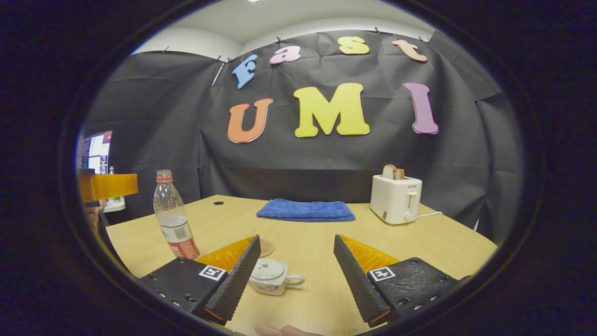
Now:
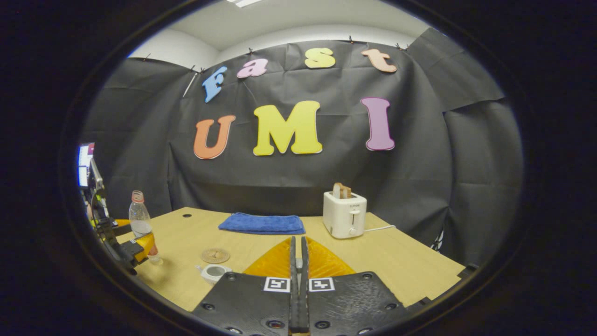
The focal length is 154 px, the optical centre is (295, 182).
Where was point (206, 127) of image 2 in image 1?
[241, 111]
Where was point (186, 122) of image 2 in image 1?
[217, 109]
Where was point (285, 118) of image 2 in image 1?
[328, 99]
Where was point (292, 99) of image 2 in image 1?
[333, 81]
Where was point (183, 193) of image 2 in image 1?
[214, 181]
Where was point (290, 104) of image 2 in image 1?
[332, 86]
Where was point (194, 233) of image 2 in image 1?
[228, 219]
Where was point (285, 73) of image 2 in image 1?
[321, 58]
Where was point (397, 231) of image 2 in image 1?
[445, 218]
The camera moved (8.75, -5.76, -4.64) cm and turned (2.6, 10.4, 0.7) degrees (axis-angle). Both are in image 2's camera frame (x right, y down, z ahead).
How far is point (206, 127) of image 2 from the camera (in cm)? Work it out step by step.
Same point in image 1: (241, 111)
Lens distortion: too large to triangulate
Estimated depth ≈ 85.1 cm
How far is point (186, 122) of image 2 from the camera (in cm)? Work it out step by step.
Same point in image 1: (217, 109)
Lens distortion: too large to triangulate
Estimated depth ≈ 88.8 cm
